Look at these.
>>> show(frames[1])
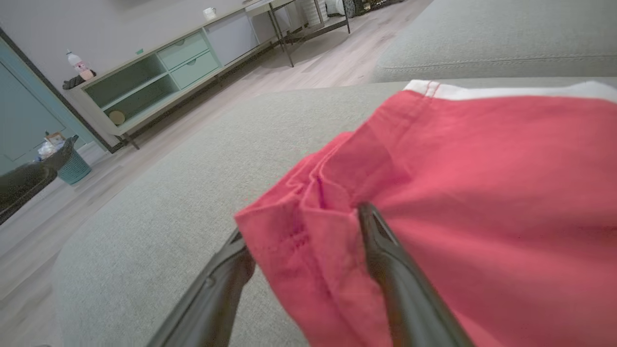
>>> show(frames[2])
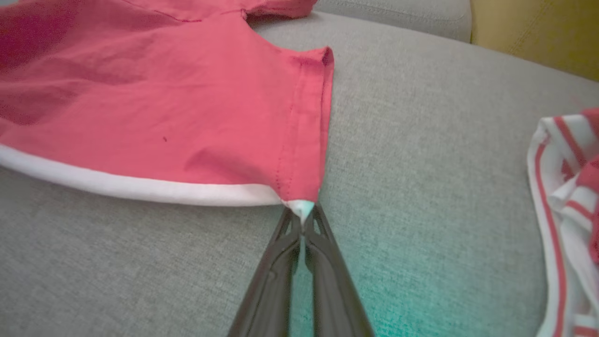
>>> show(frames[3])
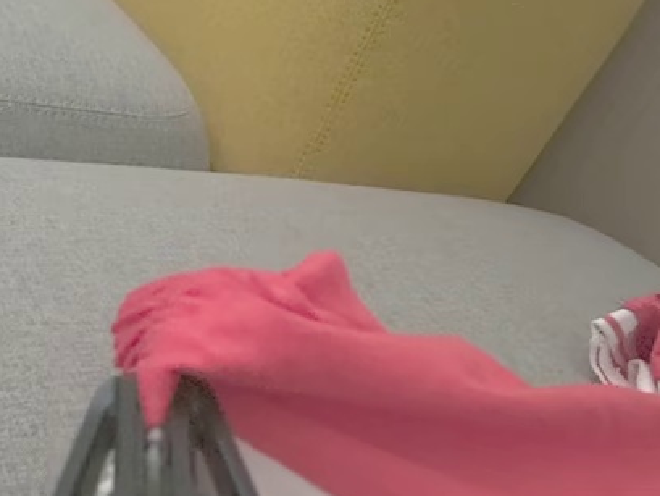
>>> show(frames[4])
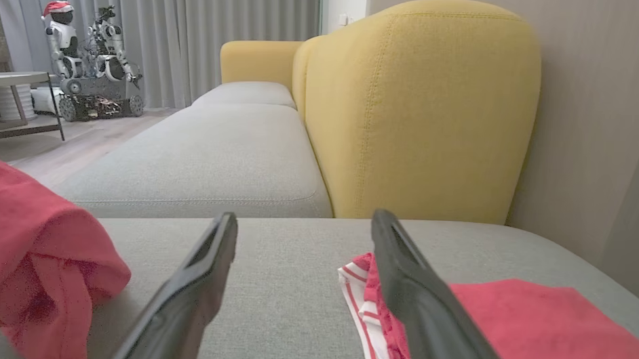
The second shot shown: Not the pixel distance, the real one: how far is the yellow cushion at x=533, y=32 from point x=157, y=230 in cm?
About 48cm.
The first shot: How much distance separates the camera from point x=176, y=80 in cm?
Maybe 186cm.
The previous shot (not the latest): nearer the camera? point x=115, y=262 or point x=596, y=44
The closer one is point x=115, y=262.
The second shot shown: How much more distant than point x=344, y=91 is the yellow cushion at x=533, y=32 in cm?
Estimated 13cm.
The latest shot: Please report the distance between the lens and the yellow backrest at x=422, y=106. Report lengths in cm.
53cm or so.
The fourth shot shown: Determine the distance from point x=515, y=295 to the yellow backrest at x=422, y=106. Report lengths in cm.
Roughly 33cm in a straight line.
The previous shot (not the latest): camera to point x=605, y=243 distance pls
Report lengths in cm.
Roughly 70cm from the viewpoint.
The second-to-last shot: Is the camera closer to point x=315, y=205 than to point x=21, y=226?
No.
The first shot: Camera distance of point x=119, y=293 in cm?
Looks like 21cm.
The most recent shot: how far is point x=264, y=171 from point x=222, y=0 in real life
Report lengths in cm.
Estimated: 332cm.
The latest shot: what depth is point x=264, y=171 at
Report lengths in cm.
Somewhere near 69cm.
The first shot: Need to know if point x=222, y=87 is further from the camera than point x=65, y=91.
Yes.
